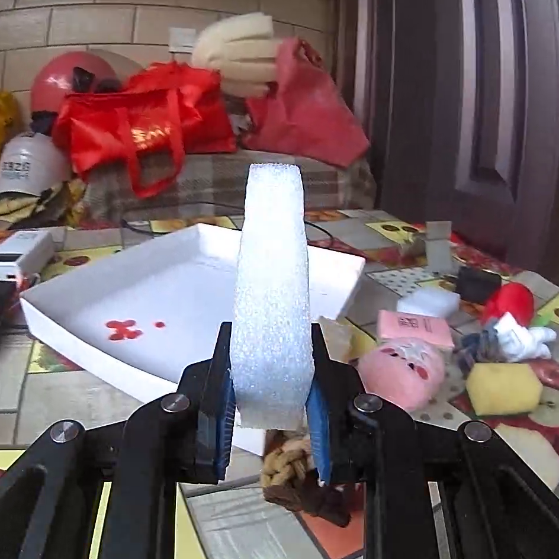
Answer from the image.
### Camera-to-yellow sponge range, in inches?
8.7 inches.

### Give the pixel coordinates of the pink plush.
<402, 373>

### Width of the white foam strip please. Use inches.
0.8 inches.

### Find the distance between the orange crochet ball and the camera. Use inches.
Orange crochet ball not visible.

